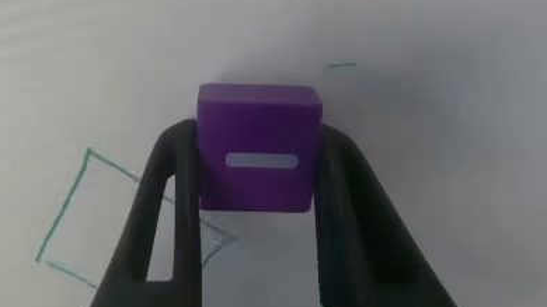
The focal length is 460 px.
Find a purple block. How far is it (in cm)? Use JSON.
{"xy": [257, 119], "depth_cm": 10.7}
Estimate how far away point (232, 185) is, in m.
0.115
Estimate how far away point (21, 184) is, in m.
0.138
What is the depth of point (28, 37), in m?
0.120
